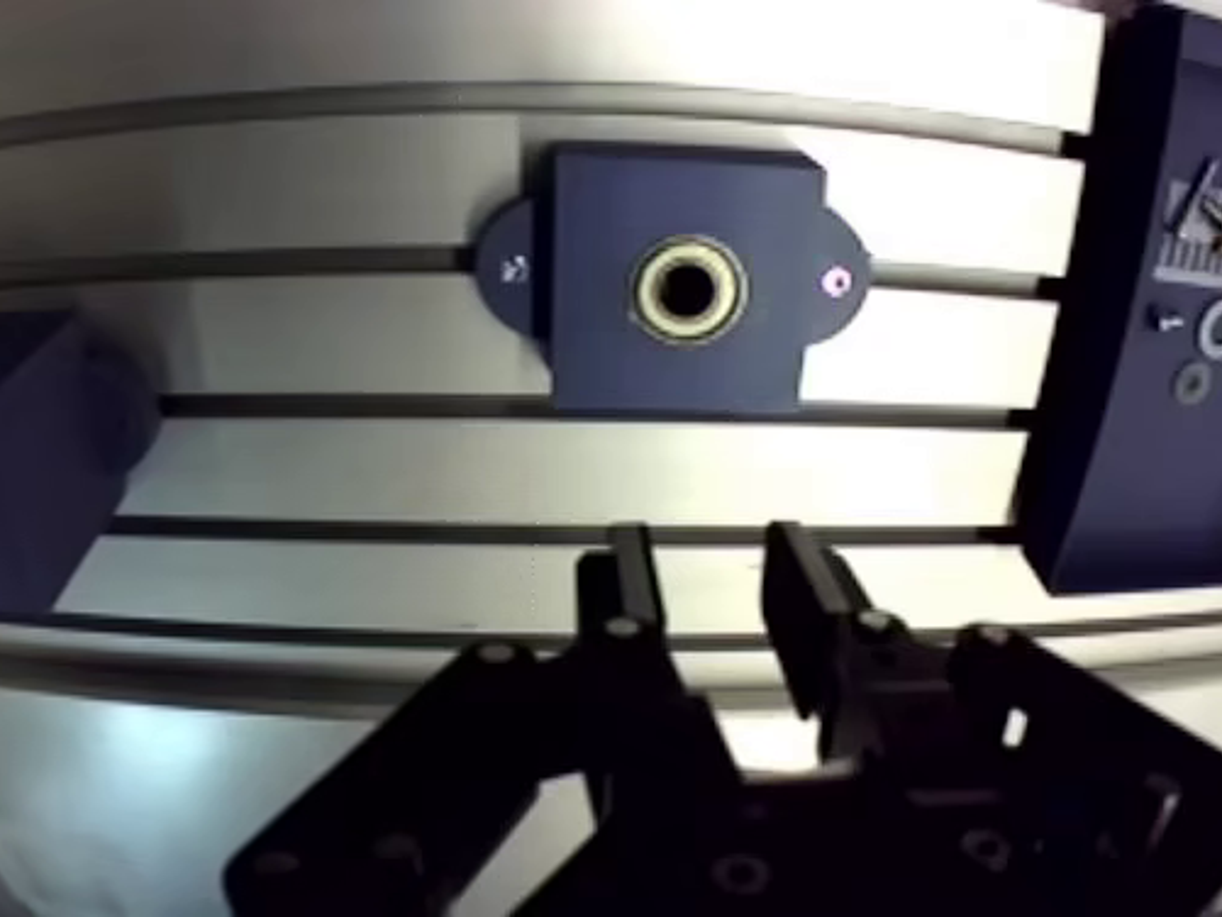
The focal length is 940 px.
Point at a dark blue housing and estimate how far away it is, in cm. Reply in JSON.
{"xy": [613, 342], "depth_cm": 26.3}
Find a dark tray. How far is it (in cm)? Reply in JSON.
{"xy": [1186, 501], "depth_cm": 31.4}
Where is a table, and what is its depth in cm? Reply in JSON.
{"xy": [247, 330], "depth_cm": 28.9}
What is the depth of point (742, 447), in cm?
30.9
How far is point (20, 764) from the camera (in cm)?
38.0
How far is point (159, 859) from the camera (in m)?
0.41
